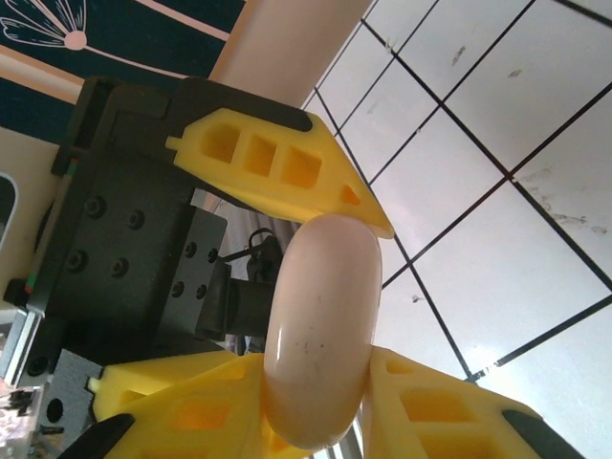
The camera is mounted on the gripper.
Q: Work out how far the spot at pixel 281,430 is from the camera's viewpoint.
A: about 3 inches
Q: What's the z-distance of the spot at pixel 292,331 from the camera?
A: about 3 inches
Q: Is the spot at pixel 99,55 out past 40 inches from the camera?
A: no
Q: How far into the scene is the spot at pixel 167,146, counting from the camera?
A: about 4 inches
